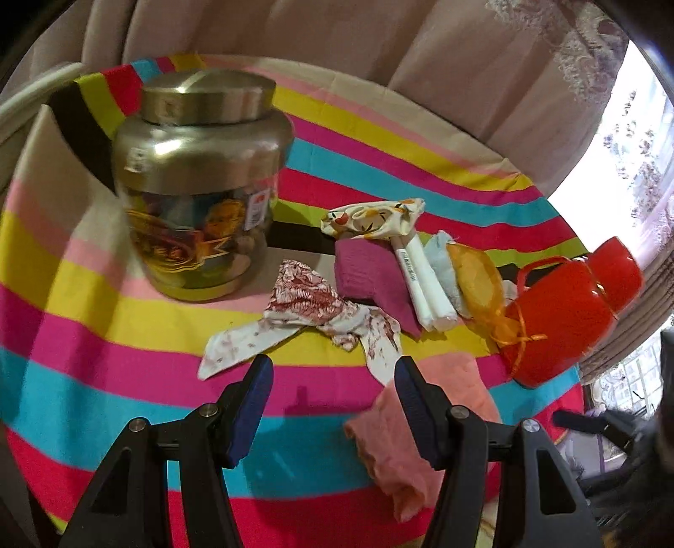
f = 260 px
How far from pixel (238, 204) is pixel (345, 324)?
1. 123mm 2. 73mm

1. 123mm

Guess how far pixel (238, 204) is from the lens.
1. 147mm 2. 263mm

1. 147mm

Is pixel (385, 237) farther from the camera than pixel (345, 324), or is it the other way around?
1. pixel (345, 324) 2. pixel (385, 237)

2. pixel (385, 237)

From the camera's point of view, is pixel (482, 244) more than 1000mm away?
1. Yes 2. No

2. No

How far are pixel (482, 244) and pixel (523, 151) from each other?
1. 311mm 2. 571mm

1. 311mm

